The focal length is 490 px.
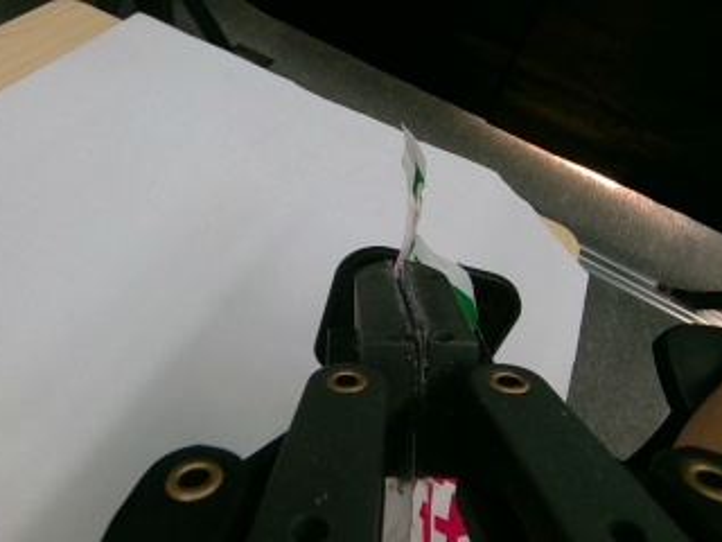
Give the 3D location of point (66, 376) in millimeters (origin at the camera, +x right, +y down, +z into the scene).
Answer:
(-174, 62, 285)

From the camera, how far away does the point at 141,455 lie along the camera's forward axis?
270 millimetres

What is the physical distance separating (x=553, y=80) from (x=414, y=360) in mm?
1306

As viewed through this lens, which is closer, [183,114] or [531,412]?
[531,412]

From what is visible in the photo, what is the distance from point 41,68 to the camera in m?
0.421

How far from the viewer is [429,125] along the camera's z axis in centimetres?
149.4

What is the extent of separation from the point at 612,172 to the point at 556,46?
36.5 centimetres

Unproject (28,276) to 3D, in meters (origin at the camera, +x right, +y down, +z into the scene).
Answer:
(-0.217, 0.004, 0.314)

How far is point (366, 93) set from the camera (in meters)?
1.519

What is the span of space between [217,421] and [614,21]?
117.6 centimetres

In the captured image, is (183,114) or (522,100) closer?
(183,114)

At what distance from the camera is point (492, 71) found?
4.170 ft

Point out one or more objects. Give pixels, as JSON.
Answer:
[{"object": "bag", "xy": [414, 186]}]

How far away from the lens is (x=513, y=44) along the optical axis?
1198 mm

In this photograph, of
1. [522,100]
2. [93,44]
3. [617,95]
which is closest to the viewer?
[93,44]

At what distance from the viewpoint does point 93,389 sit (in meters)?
0.284

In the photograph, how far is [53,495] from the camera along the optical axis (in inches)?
9.87

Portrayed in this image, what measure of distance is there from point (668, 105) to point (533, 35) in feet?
1.135
